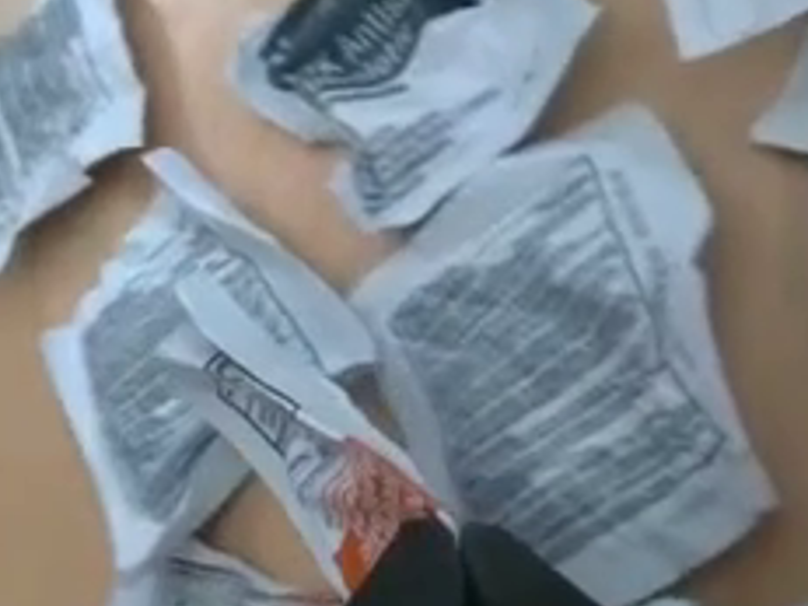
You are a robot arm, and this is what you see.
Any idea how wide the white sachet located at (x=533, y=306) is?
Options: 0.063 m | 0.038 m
0.038 m

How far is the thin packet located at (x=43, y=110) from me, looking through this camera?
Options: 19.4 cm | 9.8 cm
19.4 cm

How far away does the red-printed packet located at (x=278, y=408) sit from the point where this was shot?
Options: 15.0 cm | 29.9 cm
15.0 cm

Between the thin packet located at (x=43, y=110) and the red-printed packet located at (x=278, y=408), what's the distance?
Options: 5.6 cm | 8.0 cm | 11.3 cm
8.0 cm

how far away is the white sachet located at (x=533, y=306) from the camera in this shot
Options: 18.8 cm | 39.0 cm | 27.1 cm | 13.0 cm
13.0 cm

